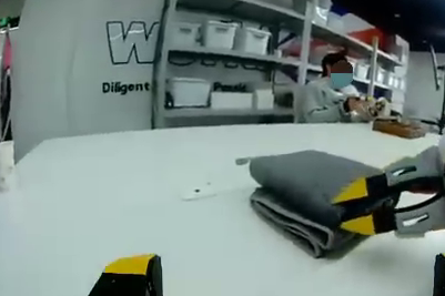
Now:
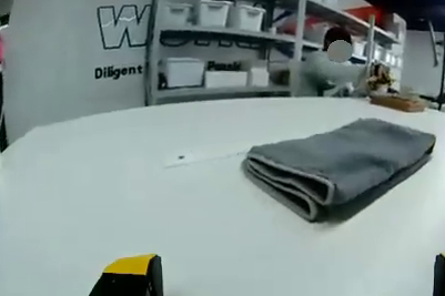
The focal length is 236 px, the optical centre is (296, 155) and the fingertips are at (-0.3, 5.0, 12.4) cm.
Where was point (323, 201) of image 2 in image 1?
[326, 238]
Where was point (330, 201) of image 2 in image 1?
[333, 239]
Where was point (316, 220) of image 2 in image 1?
[320, 256]
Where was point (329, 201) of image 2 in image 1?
[332, 239]
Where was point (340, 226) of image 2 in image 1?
[342, 259]
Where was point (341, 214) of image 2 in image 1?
[343, 249]
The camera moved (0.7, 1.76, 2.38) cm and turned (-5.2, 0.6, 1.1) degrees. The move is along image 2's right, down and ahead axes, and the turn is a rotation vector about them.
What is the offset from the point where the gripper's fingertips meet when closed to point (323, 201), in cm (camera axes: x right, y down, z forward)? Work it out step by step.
Same point in image 1: (326, 238)
Lens distortion: too large to triangulate
Depth ≈ 19.8 cm
Right of the camera = (x - centre x) × depth / focal length = (323 - 296) × 19.8 / 236 = 2.3 cm
Down from the camera = (y - centre y) × depth / focal length = (201 - 155) × 19.8 / 236 = 3.9 cm
From the fingertips = (right, down, depth) - fingertips = (2.3, 3.9, 19.8) - (-0.3, 5.0, 12.4) = (2.6, -1.1, 7.4) cm
Between the fingers? no
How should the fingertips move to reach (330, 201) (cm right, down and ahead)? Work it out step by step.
Same point in image 1: (333, 239)
Lens distortion: too large to triangulate
Depth ≈ 19.5 cm
Right of the camera = (x - centre x) × depth / focal length = (330 - 296) × 19.5 / 236 = 2.8 cm
Down from the camera = (y - centre y) × depth / focal length = (201 - 155) × 19.5 / 236 = 3.8 cm
From the fingertips = (right, down, depth) - fingertips = (2.8, 3.8, 19.5) - (-0.3, 5.0, 12.4) = (3.1, -1.2, 7.1) cm
Between the fingers? no
